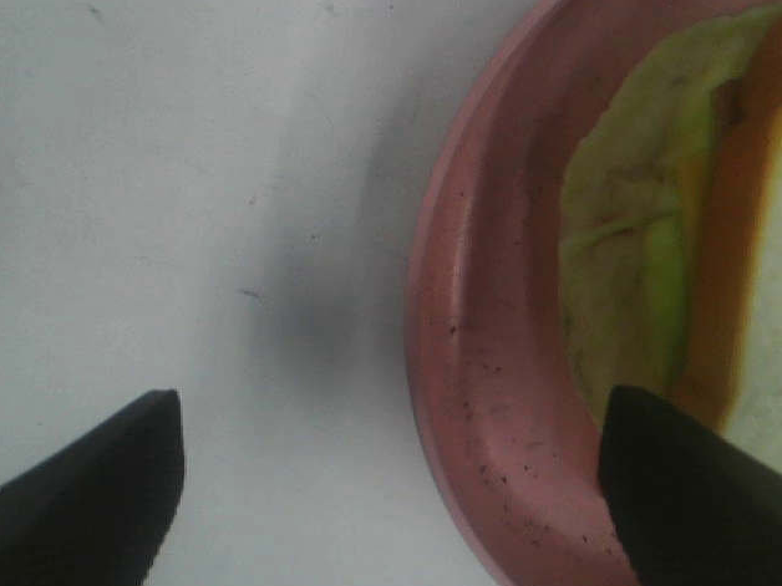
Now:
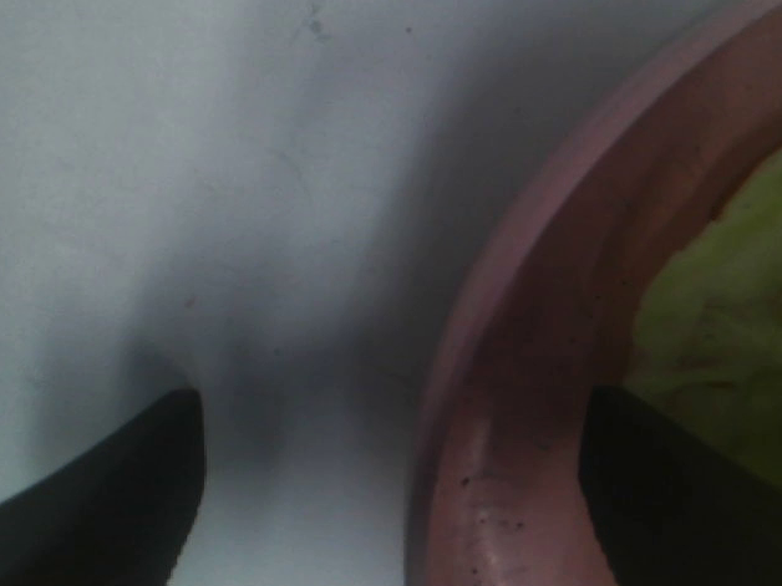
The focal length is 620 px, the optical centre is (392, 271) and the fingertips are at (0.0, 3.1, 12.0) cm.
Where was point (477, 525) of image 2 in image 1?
[465, 367]
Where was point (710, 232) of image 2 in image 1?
[603, 119]
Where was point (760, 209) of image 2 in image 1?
[634, 100]
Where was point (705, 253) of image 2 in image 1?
[601, 136]
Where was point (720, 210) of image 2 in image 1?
[608, 104]
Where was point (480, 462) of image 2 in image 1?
[462, 314]
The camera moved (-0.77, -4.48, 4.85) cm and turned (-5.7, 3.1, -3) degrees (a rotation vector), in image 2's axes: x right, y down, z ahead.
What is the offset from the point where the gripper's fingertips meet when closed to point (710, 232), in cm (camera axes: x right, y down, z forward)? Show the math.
Same point in image 1: (603, 119)
Lens distortion: small
Without the rotation = (603, 119) rotated by (5.7, -3.1, 3) degrees = (581, 66)
Shift in y = 66 - 232 = -166 px
Pixels from centre = 66 - 271 = -205 px
Depth = (focal length * move down - pixels from centre * move ahead) / shift = (620 * (-4.48) - (-205) * 4.85) / (-166) = (-2777.6 - (-994.25)) / (-166) = -1783.35 / (-166) = 10.7 cm
Right of the camera = (x - centre x) * depth / focal length = (710 - 392) * 10.7 / 620 = 5.5 cm
Down from the camera = (y - centre y) * depth / focal length = (232 - 271) * 10.7 / 620 = -0.7 cm
Offset = (right, down, depth) - fingertips = (5.5, -0.7, 10.7) - (0.0, 3.1, 12.0) = (5.5, -3.8, -1.3) cm
Between the fingers? no
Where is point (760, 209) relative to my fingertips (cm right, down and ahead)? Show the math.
Same point in image 1: (634, 100)
Lens distortion: small
Without the rotation = (634, 100) rotated by (5.7, -3.1, 3) degrees = (613, 48)
Shift in y = 48 - 209 = -161 px
Pixels from centre = 48 - 271 = -223 px
Depth = (focal length * move down - pixels from centre * move ahead) / shift = (620 * (-4.48) - (-223) * 4.85) / (-161) = (-2777.6 - (-1081.55)) / (-161) = -1696.05 / (-161) = 10.5 cm
Right of the camera = (x - centre x) * depth / focal length = (760 - 392) * 10.5 / 620 = 6.2 cm
Down from the camera = (y - centre y) * depth / focal length = (209 - 271) * 10.5 / 620 = -1.1 cm
Offset = (right, down, depth) - fingertips = (6.2, -1.1, 10.5) - (0.0, 3.1, 12.0) = (6.2, -4.2, -1.5) cm
Between the fingers? no
